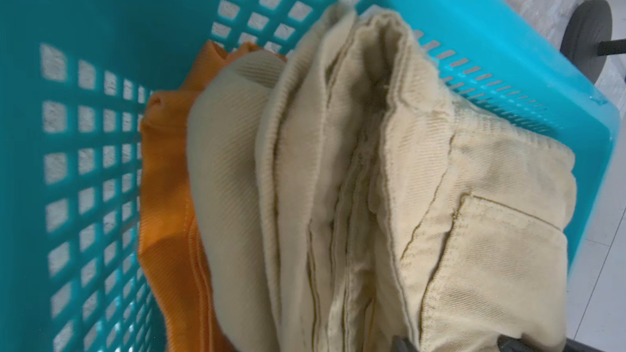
How far forward of the tool tip is the orange pants @ (167, 237), along the tool axis, in millimetres? Return JSON. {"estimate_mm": 41}
Is the gripper lined up with the orange pants @ (167, 237) to within 50 millimetres? Return JSON. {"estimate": false}
